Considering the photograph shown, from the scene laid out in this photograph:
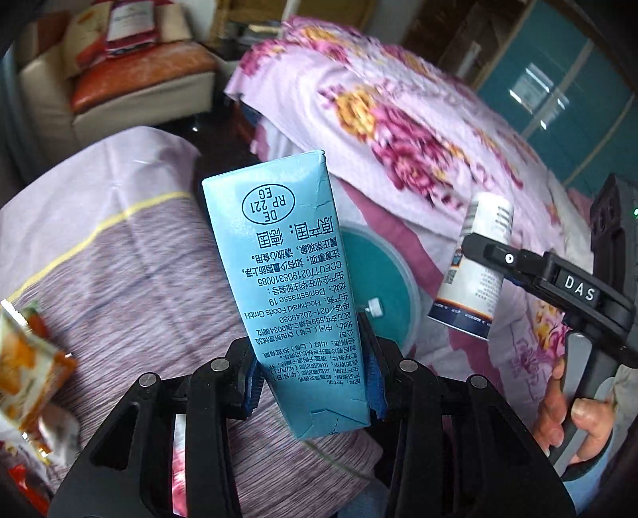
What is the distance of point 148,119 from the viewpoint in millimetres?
729

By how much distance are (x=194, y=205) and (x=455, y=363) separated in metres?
0.527

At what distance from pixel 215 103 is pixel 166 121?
0.348 m

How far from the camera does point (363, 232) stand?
38.3 centimetres

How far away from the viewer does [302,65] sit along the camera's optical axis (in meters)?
0.424

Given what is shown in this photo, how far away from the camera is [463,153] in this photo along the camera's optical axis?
0.353 meters

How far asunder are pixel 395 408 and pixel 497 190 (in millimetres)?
419

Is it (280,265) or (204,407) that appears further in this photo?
(280,265)

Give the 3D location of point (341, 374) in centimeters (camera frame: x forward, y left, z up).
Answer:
(9.2, -1.2, -4.7)

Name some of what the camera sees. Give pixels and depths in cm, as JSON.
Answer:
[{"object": "blue milk carton", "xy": [294, 287], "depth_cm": 8.1}]

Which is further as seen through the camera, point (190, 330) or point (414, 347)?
point (414, 347)

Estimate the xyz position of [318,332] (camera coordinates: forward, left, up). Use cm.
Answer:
(8.6, -0.2, -2.6)

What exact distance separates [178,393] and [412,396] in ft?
0.259

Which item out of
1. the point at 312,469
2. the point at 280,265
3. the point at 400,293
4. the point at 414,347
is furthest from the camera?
the point at 414,347

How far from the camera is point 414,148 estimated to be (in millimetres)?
324

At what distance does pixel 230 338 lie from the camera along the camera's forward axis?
0.662ft

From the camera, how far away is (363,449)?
0.612 feet

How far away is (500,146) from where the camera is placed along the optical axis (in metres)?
0.563
